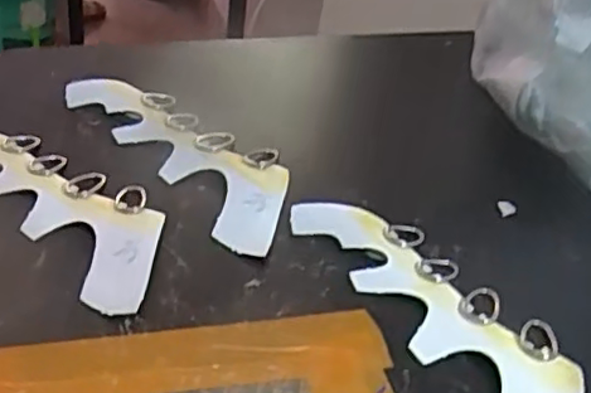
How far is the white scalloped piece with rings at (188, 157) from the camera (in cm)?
55.5
